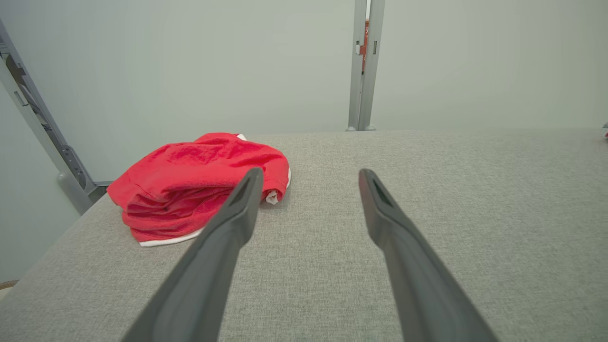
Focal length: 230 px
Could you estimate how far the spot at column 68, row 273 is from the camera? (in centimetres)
21.7 centimetres
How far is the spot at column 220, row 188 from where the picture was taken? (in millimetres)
258 millimetres
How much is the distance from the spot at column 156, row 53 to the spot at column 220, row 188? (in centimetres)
61.2 centimetres
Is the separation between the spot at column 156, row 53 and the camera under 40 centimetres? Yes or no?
No
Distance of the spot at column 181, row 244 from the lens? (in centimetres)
23.7 centimetres
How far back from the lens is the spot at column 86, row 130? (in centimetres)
75.0 centimetres
